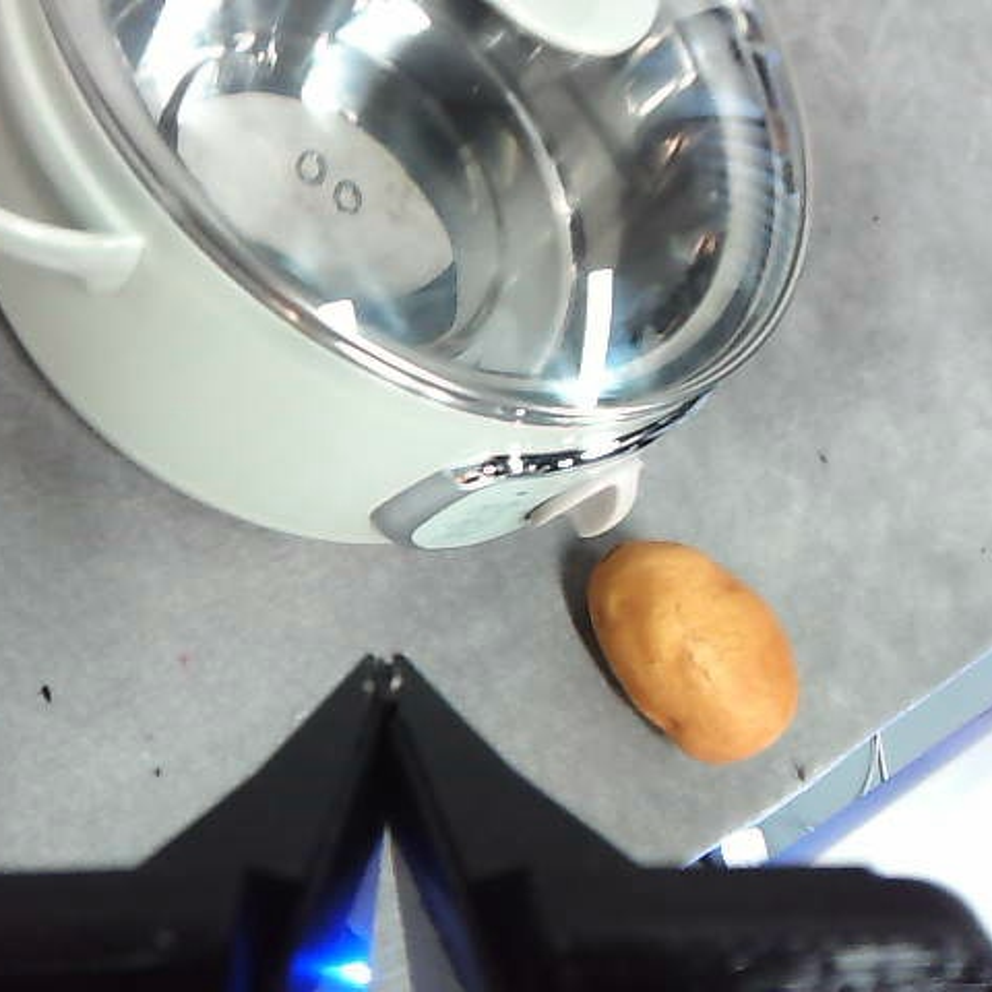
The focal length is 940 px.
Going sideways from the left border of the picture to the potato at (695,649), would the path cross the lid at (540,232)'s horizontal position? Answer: yes
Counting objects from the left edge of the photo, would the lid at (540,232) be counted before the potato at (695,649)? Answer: yes
